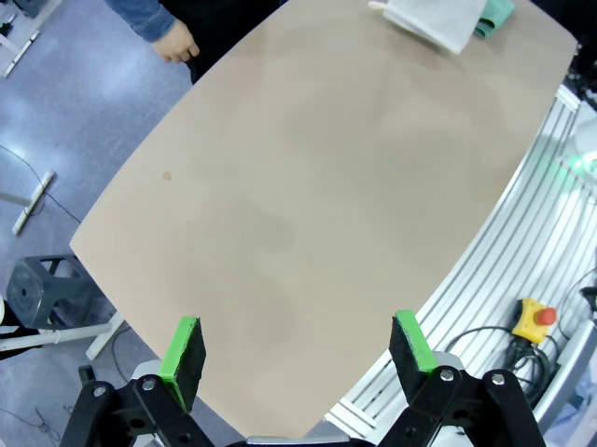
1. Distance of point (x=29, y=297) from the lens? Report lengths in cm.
114.1 centimeters from the camera.
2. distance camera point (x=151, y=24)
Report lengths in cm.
It's roughly 56.1 centimeters from the lens.
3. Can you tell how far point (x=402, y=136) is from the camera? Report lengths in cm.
Maybe 56.7 centimeters.
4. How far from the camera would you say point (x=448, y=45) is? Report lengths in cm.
Roughly 51.8 centimeters from the viewpoint.
